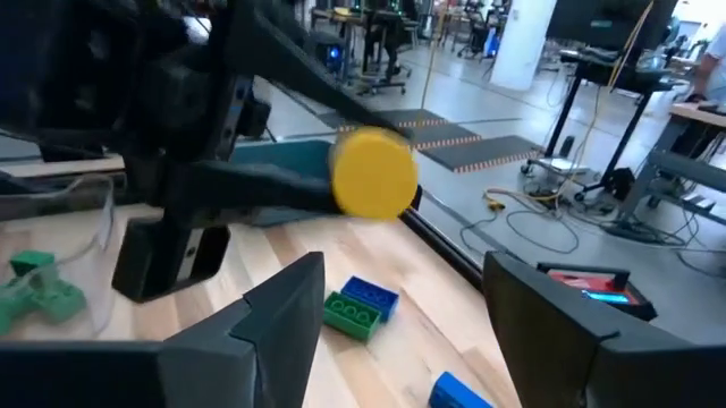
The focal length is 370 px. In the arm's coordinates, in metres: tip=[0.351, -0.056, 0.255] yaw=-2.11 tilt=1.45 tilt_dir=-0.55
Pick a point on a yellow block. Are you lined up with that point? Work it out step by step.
Yellow block: at (374, 171)
Spot straight below the gripper: below the picture
Offset right in the picture ≈ -0.010 m
Offset up in the picture ≈ 0.031 m
Picture right, in the arm's axes = (cos(yaw), sin(yaw)) = (cos(-2.11), sin(-2.11)) = (-0.513, -0.858)
Picture up, in the arm's axes = (-sin(yaw), cos(yaw)) = (0.858, -0.513)
Move = offset right × picture right + offset up × picture up = -0.010 × (-0.513, -0.858) + 0.031 × (0.858, -0.513) = (0.032, -0.007) m
New position = tip + move = (0.351, -0.056) + (0.032, -0.007) = (0.383, -0.063) m
Distance to move = √(0.032² + (-0.007)²) = 0.033 m
Lined up (within 0.02 m)? 0.033 ≥ 0.02, so no
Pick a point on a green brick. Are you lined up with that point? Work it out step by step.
Green brick: at (352, 316)
Spot straight below the gripper: below the picture
Offset right in the picture ≈ -0.005 m
Offset up in the picture ≈ 0.217 m
Picture right, in the arm's axes = (cos(yaw), sin(yaw)) = (cos(-2.11), sin(-2.11)) = (-0.513, -0.858)
Picture up, in the arm's axes = (-sin(yaw), cos(yaw)) = (0.858, -0.513)
Move = offset right × picture right + offset up × picture up = -0.005 × (-0.513, -0.858) + 0.217 × (0.858, -0.513) = (0.189, -0.107) m
New position = tip + move = (0.351, -0.056) + (0.189, -0.107) = (0.540, -0.163) m
Distance to move = √(0.189² + (-0.107)²) = 0.217 m
Lined up (within 0.02 m)? 0.217 ≥ 0.02, so no
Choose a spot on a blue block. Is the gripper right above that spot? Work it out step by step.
Blue block: at (366, 292)
Spot straight below the gripper: below the picture
Offset right in the picture ≈ 0.010 m
Offset up in the picture ≈ 0.254 m
Picture right, in the arm's axes = (cos(yaw), sin(yaw)) = (cos(-2.11), sin(-2.11)) = (-0.513, -0.858)
Picture up, in the arm's axes = (-sin(yaw), cos(yaw)) = (0.858, -0.513)
Move = offset right × picture right + offset up × picture up = 0.010 × (-0.513, -0.858) + 0.254 × (0.858, -0.513) = (0.213, -0.139) m
New position = tip + move = (0.351, -0.056) + (0.213, -0.139) = (0.564, -0.195) m
Distance to move = √(0.213² + (-0.139)²) = 0.254 m
Lined up (within 0.02 m)? 0.254 ≥ 0.02, so no
